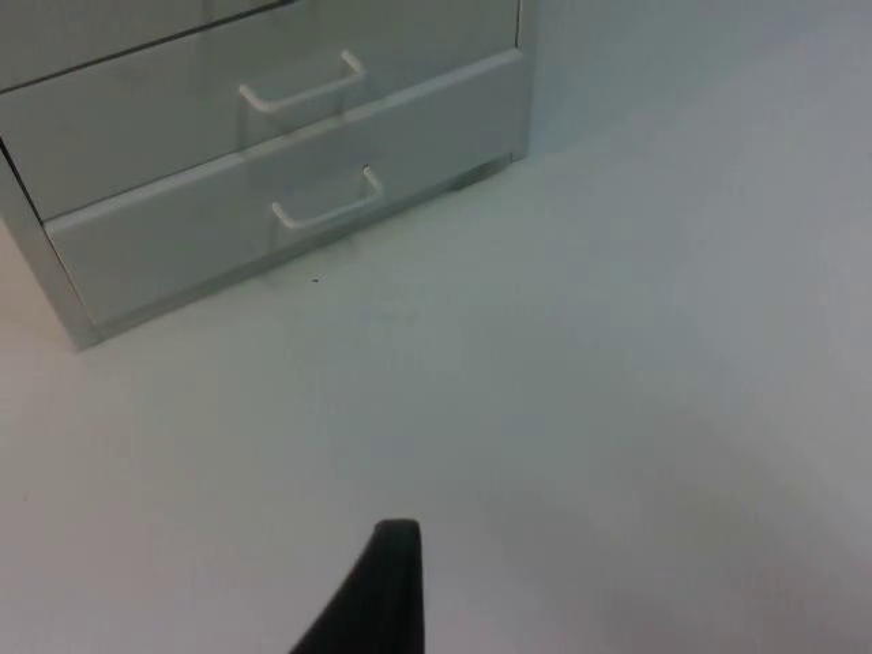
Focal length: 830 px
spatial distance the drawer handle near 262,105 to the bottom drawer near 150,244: 0.105 metres
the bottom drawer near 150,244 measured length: 0.315 metres
